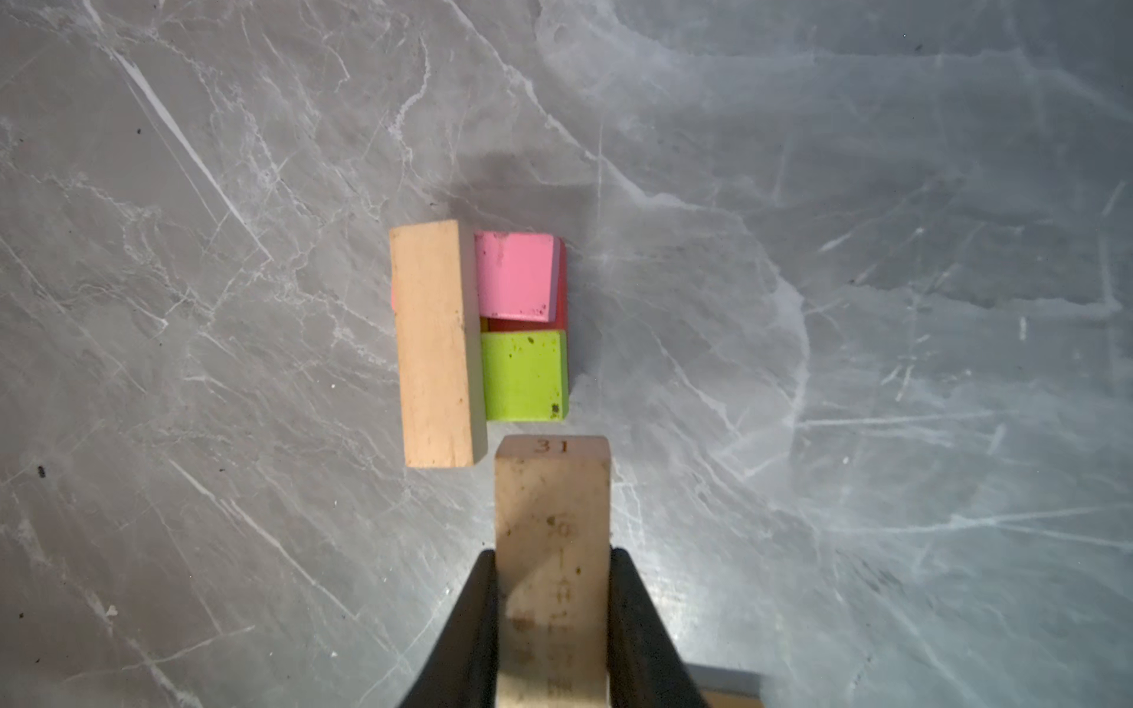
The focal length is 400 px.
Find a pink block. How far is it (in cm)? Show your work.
Position in the image: (517, 259)
Endpoints: (514, 319), (518, 233)
Size in pixels = sqrt((518 - 514)^2 + (319 - 233)^2) = 86 px
Actual size ≈ 2.8 cm
Distance = focal length * actual size / size in pixels = 400 * 2.8 / 86 = 13.0 cm
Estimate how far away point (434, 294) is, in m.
0.127
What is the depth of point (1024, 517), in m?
0.141
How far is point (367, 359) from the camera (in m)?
0.183
